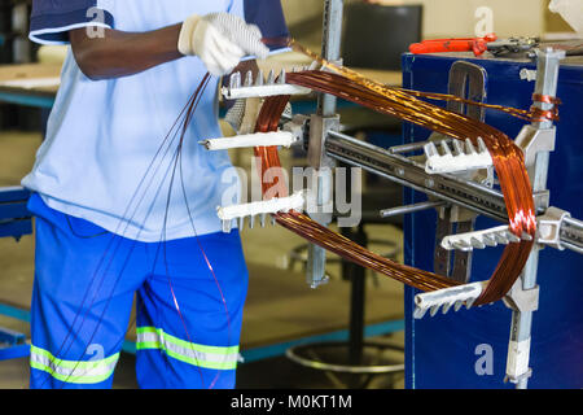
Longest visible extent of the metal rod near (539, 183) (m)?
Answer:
It comes to about 0.63 m.
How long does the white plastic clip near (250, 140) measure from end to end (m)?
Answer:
It measures roughly 0.20 m.
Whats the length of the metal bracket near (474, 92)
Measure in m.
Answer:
About 0.46 m, I think.
